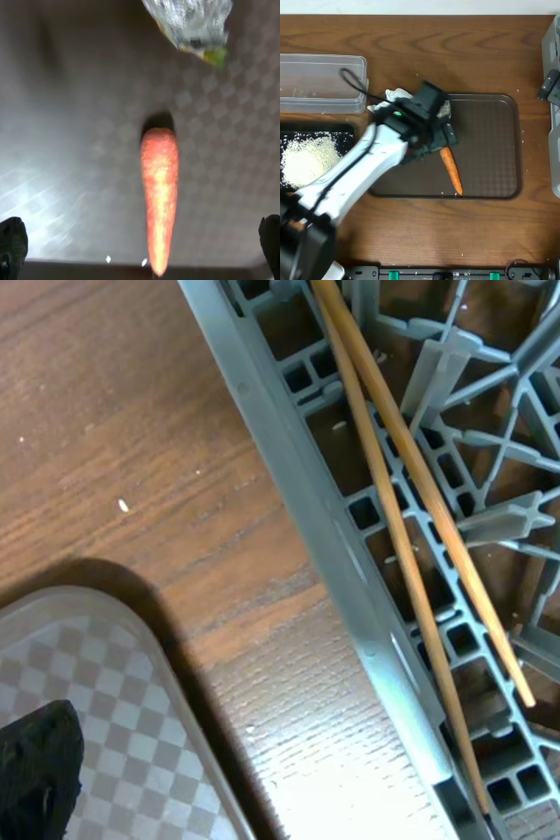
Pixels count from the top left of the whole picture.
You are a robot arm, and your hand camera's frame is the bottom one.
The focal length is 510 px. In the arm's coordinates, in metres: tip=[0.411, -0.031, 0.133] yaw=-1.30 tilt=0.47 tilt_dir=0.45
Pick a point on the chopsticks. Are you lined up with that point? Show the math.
Chopsticks: at (445, 525)
Going straight down, the gripper lands at: (342, 644)
Error right in the image ≈ 0.043 m
Error up in the image ≈ 0.053 m
Image right, in the arm's axes = (cos(yaw), sin(yaw)) = (cos(-1.30), sin(-1.30)) = (0.267, -0.964)
Image up, in the arm's axes = (-sin(yaw), cos(yaw)) = (0.964, 0.267)
Move = error right × image right + error up × image up = 0.043 × (0.267, -0.964) + 0.053 × (0.964, 0.267) = (0.063, -0.027) m
New position = tip + move = (0.411, -0.031) + (0.063, -0.027) = (0.474, -0.058) m
Length of the move = √(0.063² + (-0.027)²) = 0.069 m
Lined up (within 0.02 m)? 0.069 ≥ 0.02, so no
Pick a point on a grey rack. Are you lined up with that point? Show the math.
Grey rack: at (319, 500)
Going straight down, the gripper lands at: (342, 644)
Error right in the image ≈ -0.002 m
Error up in the image ≈ 0.052 m
Image right, in the arm's axes = (cos(yaw), sin(yaw)) = (cos(-1.30), sin(-1.30)) = (0.267, -0.964)
Image up, in the arm's axes = (-sin(yaw), cos(yaw)) = (0.964, 0.267)
Move = error right × image right + error up × image up = -0.002 × (0.267, -0.964) + 0.052 × (0.964, 0.267) = (0.050, 0.016) m
New position = tip + move = (0.411, -0.031) + (0.050, 0.016) = (0.461, -0.015) m
Length of the move = √(0.050² + 0.016²) = 0.052 m
Lined up (within 0.02 m)? 0.052 ≥ 0.02, so no
